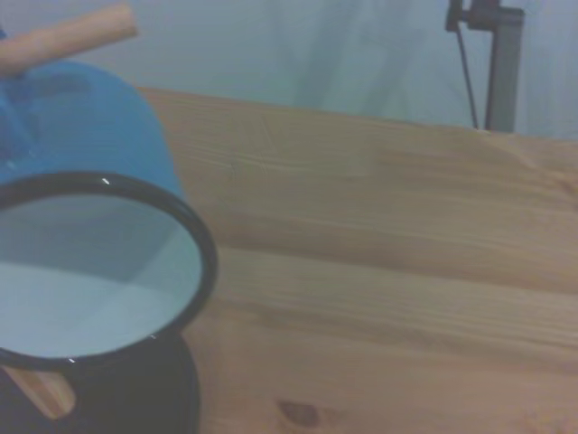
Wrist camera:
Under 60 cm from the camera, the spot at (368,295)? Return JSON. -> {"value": true}
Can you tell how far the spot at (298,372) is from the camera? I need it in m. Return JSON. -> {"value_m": 0.344}
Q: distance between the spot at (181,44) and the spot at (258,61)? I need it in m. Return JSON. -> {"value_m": 0.112}
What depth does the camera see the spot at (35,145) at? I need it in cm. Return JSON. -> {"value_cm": 16.4}
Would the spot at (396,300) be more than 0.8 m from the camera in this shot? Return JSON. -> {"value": false}
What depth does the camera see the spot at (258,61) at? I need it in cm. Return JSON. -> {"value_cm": 78.6}
